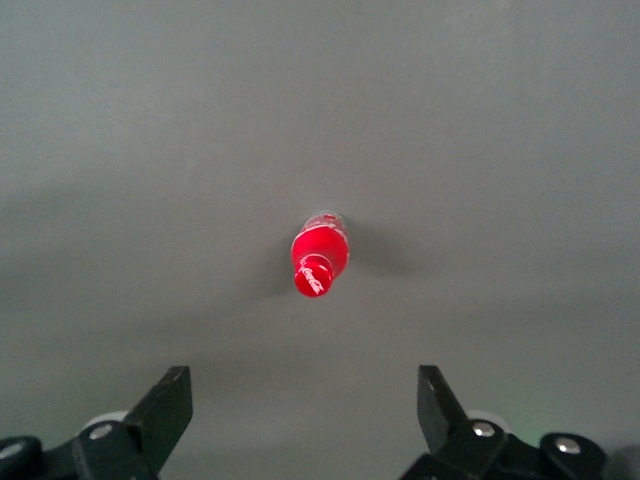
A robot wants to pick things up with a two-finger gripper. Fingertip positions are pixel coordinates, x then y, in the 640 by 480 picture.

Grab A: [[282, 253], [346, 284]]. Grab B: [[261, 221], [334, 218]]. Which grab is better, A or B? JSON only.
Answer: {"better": "A", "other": "misses"}

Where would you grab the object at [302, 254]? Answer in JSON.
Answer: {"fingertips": [[284, 253], [350, 264]]}

